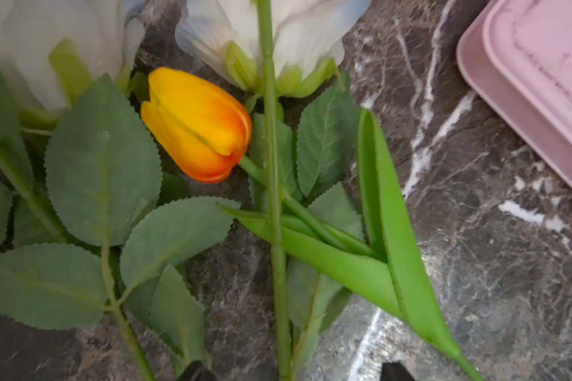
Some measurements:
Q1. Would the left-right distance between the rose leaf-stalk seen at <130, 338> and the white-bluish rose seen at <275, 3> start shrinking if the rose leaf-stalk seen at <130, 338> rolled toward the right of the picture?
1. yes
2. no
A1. 1

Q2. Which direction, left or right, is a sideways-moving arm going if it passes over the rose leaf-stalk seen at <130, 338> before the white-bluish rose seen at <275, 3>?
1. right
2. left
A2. 1

